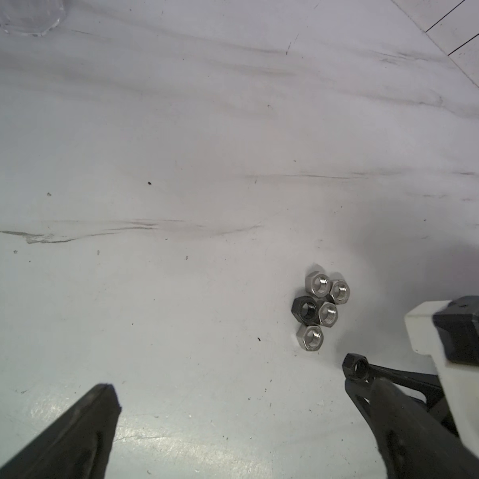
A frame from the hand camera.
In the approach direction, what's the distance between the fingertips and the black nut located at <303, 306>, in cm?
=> 15.8 cm
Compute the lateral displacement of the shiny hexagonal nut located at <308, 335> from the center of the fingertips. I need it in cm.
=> right 7.9 cm
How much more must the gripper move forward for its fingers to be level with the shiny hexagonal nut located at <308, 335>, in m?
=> 0.144 m
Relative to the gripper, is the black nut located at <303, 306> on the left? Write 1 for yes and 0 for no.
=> 0
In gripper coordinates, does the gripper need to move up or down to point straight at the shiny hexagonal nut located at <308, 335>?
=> down
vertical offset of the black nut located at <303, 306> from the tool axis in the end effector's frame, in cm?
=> down 9.6 cm
